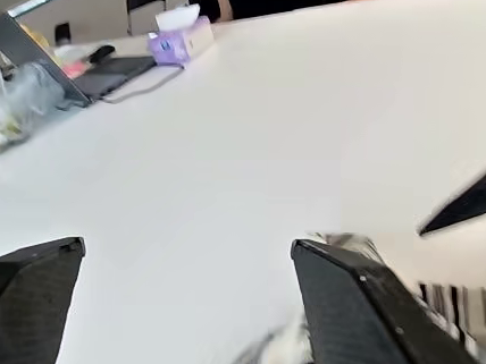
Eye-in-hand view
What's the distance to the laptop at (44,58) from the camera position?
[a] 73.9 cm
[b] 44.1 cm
[a] 73.9 cm
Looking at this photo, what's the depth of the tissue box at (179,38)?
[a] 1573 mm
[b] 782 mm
[b] 782 mm
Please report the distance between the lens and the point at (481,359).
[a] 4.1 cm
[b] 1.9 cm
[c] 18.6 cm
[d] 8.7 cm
[c] 18.6 cm
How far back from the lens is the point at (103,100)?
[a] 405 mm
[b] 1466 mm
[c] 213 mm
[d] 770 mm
[d] 770 mm
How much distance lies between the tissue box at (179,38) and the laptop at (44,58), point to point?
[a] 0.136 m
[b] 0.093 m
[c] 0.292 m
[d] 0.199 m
[c] 0.292 m
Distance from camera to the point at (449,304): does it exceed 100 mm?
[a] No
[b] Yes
[b] Yes
